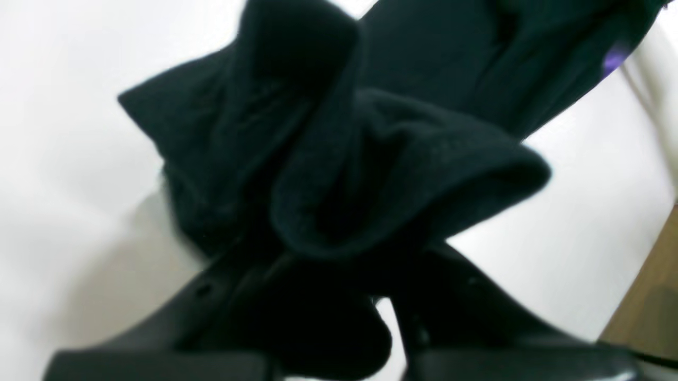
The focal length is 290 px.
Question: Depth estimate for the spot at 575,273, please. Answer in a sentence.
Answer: Its depth is about 23.6 cm.

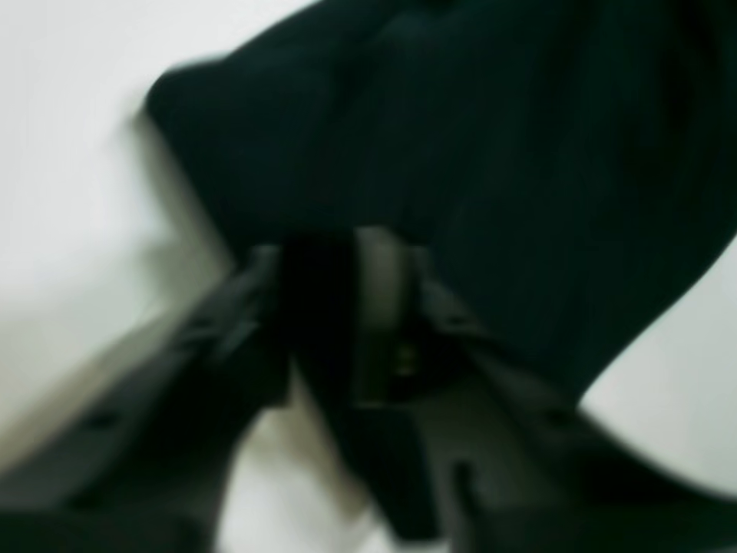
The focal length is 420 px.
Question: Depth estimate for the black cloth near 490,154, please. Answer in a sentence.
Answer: Its depth is about 16.5 cm.

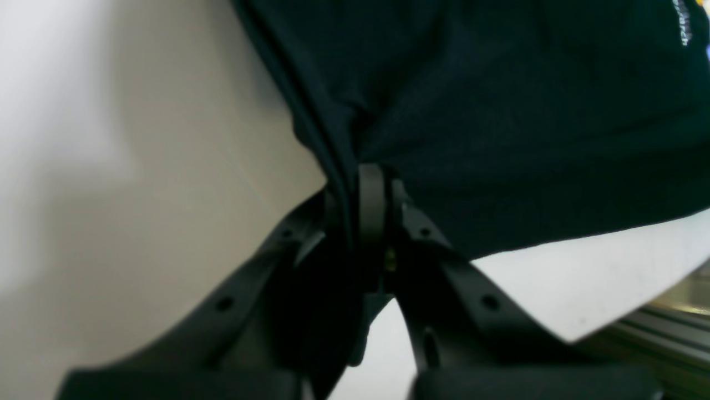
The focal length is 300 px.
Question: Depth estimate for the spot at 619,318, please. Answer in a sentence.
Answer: Its depth is about 22.7 cm.

